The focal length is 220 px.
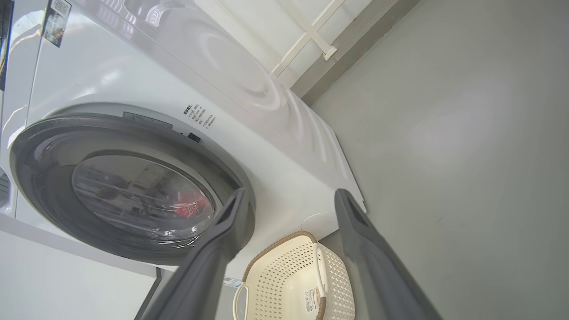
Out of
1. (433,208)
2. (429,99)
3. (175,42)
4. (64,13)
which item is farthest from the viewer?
(429,99)

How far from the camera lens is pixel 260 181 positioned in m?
0.48

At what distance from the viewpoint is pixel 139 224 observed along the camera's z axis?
1.964 feet

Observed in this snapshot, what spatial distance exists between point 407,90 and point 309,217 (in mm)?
550

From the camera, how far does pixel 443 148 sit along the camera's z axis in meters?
0.53

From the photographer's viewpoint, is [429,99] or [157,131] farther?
[429,99]

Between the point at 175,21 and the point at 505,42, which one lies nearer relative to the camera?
the point at 175,21

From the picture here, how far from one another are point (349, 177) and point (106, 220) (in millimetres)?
676

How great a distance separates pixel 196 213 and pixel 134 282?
155.9cm

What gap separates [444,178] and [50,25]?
753 mm

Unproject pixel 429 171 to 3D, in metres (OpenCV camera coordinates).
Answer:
(0.361, -0.015, 0.533)

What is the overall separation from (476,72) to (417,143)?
241 millimetres

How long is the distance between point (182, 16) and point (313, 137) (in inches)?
16.86

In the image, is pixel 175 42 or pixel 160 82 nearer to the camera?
pixel 160 82

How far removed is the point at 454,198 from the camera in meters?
0.46

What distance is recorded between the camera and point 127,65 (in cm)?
31.2

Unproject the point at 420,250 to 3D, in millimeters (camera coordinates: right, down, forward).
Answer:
(297, 156, 464)

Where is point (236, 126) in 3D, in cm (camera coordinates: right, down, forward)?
(-8.3, -9.1, 38.7)

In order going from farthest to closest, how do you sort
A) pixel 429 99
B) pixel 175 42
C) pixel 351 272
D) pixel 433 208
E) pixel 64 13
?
1. pixel 429 99
2. pixel 351 272
3. pixel 433 208
4. pixel 175 42
5. pixel 64 13

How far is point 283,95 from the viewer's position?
686 millimetres

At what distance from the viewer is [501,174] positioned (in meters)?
0.41

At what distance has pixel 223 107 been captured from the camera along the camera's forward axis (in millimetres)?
372

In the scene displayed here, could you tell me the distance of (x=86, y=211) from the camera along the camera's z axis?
0.51 metres
